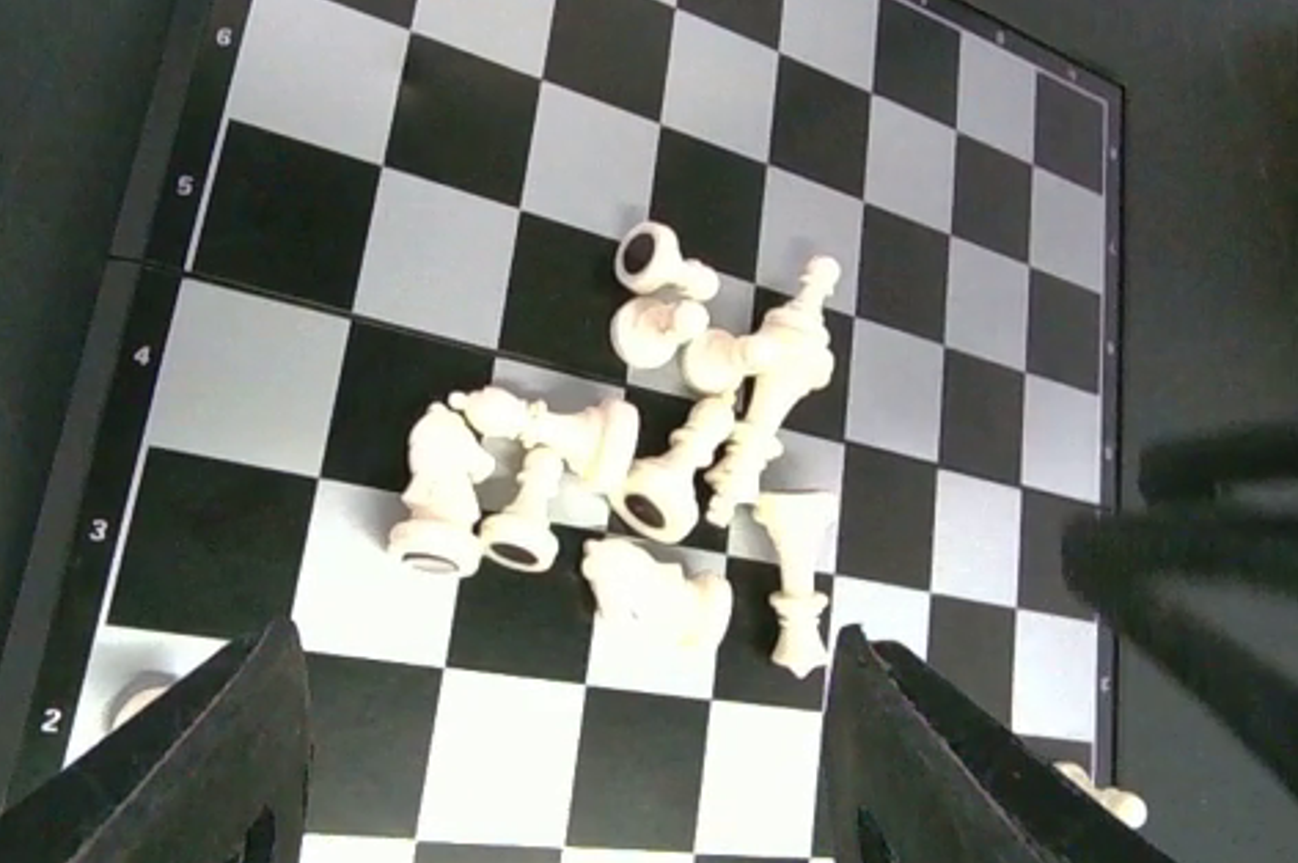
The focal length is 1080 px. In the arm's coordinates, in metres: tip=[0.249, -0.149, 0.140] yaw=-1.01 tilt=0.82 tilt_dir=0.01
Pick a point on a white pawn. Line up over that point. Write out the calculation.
White pawn: pixel (446, 460)
Where the gripper would land: (263, 627)
Gap right in the picture ≈ 0.030 m
Gap up in the picture ≈ 0.032 m
Picture right, in the arm's axes = (cos(yaw), sin(yaw)) = (cos(-1.01), sin(-1.01)) = (0.532, -0.847)
Picture up, in the arm's axes = (-sin(yaw), cos(yaw)) = (0.847, 0.532)
Move = gap right × picture right + gap up × picture up = 0.030 × (0.532, -0.847) + 0.032 × (0.847, 0.532) = (0.043, -0.008) m
New position = tip + move = (0.249, -0.149) + (0.043, -0.008) = (0.292, -0.157) m
Length of the move = √(0.043² + (-0.008)²) = 0.044 m
Lined up before moving (within 0.02 m)? 0.044 ≥ 0.02, so no
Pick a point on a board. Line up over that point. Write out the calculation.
Board: pixel (485, 39)
Where the gripper would land: (263, 627)
Gap right in the picture ≈ 0.039 m
Gap up in the picture ≈ 0.124 m
Picture right, in the arm's axes = (cos(yaw), sin(yaw)) = (cos(-1.01), sin(-1.01)) = (0.532, -0.847)
Picture up, in the arm's axes = (-sin(yaw), cos(yaw)) = (0.847, 0.532)
Move = gap right × picture right + gap up × picture up = 0.039 × (0.532, -0.847) + 0.124 × (0.847, 0.532) = (0.126, 0.033) m
New position = tip + move = (0.249, -0.149) + (0.126, 0.033) = (0.375, -0.116) m
Length of the move = √(0.126² + 0.033²) = 0.130 m
Lined up before moving (within 0.02 m)? 0.130 ≥ 0.02, so no
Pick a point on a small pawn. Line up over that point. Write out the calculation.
Small pawn: pixel (521, 542)
Where the gripper would land: (263, 627)
Gap right in the picture ≈ 0.044 m
Gap up in the picture ≈ 0.016 m
Picture right, in the arm's axes = (cos(yaw), sin(yaw)) = (cos(-1.01), sin(-1.01)) = (0.532, -0.847)
Picture up, in the arm's axes = (-sin(yaw), cos(yaw)) = (0.847, 0.532)
Move = gap right × picture right + gap up × picture up = 0.044 × (0.532, -0.847) + 0.016 × (0.847, 0.532) = (0.037, -0.029) m
New position = tip + move = (0.249, -0.149) + (0.037, -0.029) = (0.286, -0.178) m
Length of the move = √(0.037² + (-0.029)²) = 0.047 m
Lined up before moving (within 0.02 m)? 0.047 ≥ 0.02, so no
